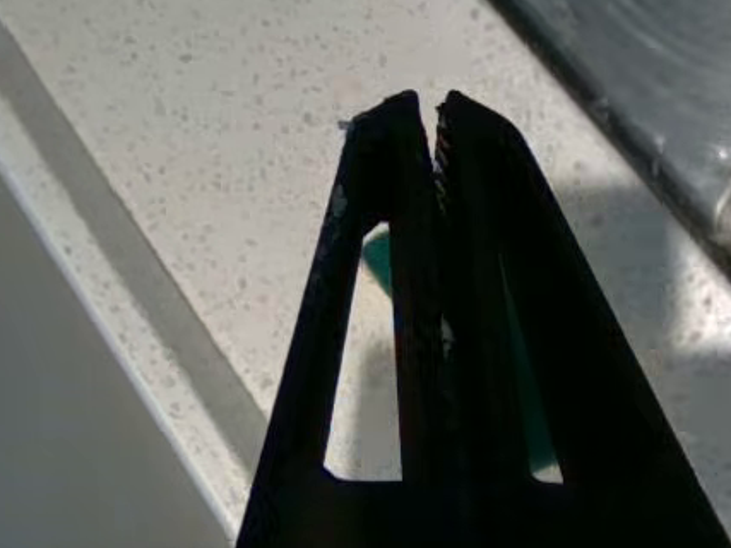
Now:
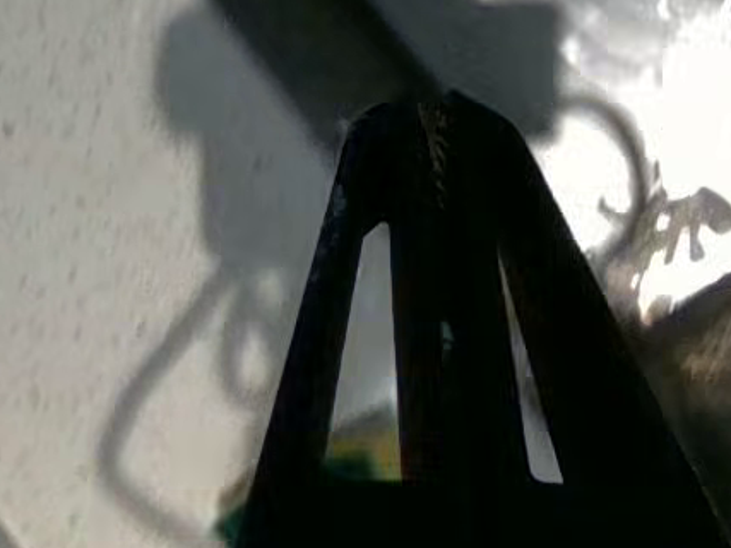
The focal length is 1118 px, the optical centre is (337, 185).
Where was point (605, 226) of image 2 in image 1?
[716, 180]
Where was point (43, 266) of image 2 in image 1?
[231, 80]
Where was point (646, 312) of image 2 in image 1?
out of view
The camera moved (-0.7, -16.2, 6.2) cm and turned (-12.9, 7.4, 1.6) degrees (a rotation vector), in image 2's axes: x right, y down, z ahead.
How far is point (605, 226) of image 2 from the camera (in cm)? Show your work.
Same point in image 1: (716, 180)
Lens distortion: small
Corrected for the turn = (716, 180) rotated by (12.9, -7.4, -1.6) degrees = (565, -81)
Parallax in y = -81 - 226 = -307 px
Pixels from centre = -81 - 185 = -266 px
Depth = (focal length * move down - pixels from centre * move ahead) / parallax = (1118 * (-16.2) - (-266) * 6.2) / (-307) = (-18111.6 - (-1649.2)) / (-307) = -16462.4 / (-307) = 53.6 cm
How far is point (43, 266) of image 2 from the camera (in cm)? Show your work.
Same point in image 1: (231, 80)
Lens distortion: small
Corrected for the turn = (231, 80) rotated by (12.9, -7.4, -1.6) degrees = (66, -184)
Parallax in y = -184 - 266 = -450 px
Pixels from centre = -184 - 185 = -369 px
Depth = (focal length * move down - pixels from centre * move ahead) / parallax = (1118 * (-16.2) - (-369) * 6.2) / (-450) = (-18111.6 - (-2287.8)) / (-450) = -15823.8 / (-450) = 35.2 cm
